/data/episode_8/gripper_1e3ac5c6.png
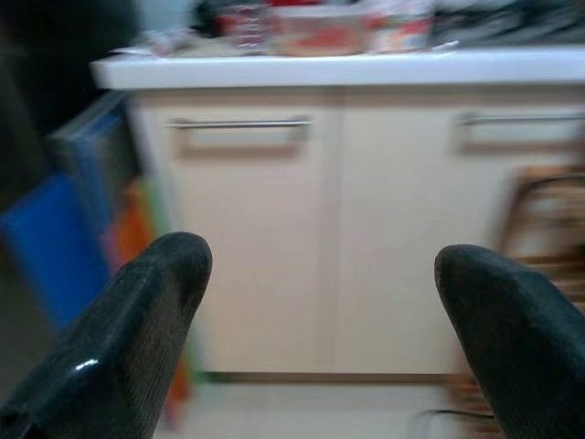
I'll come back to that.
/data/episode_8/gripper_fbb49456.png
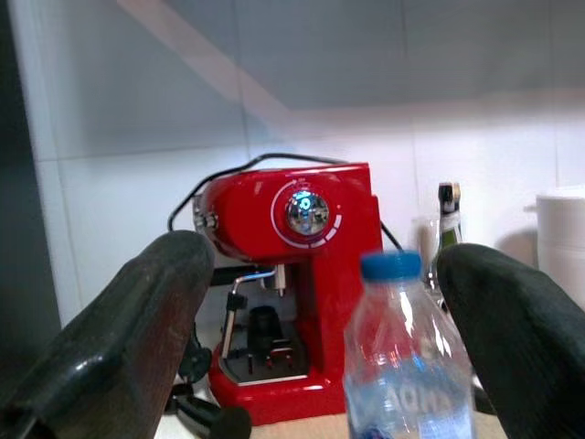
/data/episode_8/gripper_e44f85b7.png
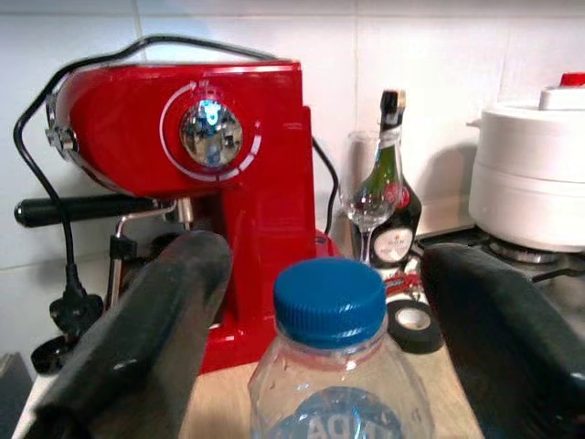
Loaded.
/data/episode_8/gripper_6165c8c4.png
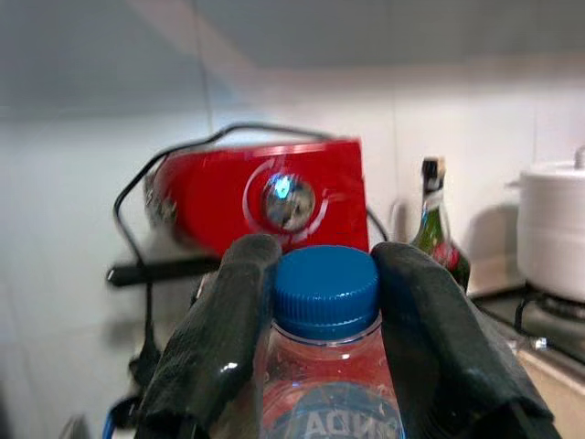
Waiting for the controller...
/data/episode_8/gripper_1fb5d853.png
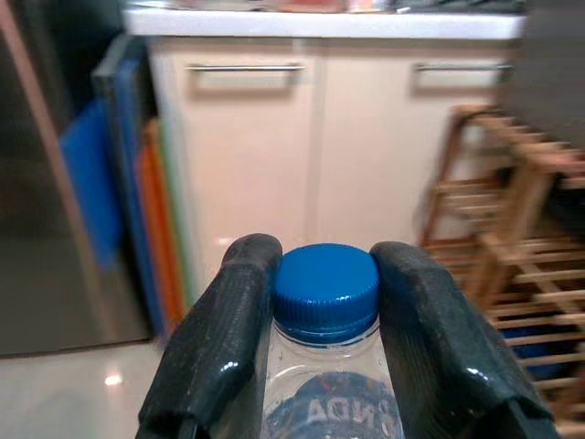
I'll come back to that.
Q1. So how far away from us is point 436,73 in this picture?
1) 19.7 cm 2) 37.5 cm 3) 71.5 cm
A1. 3

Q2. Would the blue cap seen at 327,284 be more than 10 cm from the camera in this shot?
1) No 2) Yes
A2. 1

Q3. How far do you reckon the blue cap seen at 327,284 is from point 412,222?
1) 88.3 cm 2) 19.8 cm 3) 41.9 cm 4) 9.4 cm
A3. 1

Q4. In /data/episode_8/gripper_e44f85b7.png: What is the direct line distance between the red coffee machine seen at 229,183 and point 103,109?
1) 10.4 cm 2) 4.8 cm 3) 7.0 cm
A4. 1

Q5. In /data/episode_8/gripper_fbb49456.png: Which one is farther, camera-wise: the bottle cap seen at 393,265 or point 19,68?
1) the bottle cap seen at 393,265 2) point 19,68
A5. 2

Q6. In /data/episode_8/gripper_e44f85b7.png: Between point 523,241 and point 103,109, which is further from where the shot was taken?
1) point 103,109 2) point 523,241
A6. 2

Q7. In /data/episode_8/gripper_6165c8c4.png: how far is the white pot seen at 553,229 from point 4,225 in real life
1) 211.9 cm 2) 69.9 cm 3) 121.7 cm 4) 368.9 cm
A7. 2

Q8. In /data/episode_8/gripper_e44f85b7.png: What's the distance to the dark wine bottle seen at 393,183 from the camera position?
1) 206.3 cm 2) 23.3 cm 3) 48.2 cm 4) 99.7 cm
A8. 3

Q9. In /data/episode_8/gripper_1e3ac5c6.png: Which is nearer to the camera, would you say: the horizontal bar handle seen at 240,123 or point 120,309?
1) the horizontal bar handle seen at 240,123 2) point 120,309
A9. 2

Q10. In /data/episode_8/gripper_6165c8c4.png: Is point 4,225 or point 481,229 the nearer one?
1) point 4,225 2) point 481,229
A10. 1

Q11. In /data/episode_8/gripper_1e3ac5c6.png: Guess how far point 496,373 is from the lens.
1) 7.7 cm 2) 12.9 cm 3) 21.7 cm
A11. 1

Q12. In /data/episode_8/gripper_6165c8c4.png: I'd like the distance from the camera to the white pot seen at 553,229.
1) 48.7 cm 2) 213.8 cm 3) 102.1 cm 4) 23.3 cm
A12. 1

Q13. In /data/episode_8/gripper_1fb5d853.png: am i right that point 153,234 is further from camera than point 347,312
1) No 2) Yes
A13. 2

